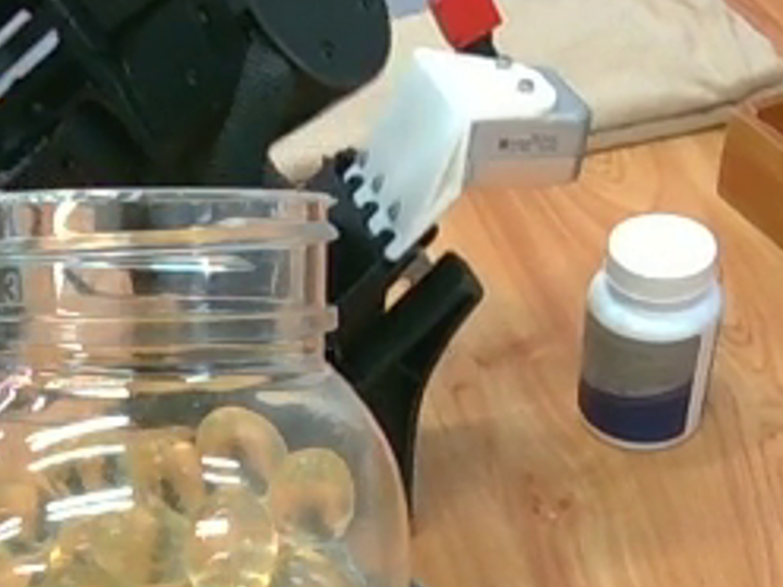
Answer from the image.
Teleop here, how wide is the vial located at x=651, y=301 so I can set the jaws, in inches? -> about 1.8 in
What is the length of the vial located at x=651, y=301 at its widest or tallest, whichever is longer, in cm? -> about 9.4 cm
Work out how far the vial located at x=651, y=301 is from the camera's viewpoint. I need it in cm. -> about 45.2 cm
